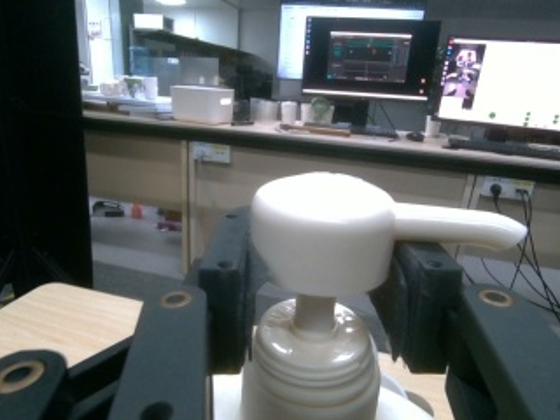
Is distance camera to the white pump bottle located at (x=321, y=263) smaller than 0.1 m? yes
the spot at pixel (x=123, y=265) or the spot at pixel (x=392, y=188) nearer to camera the spot at pixel (x=392, y=188)
If I'm looking through this camera, how far away is the spot at pixel (x=205, y=74)? 4.74 m
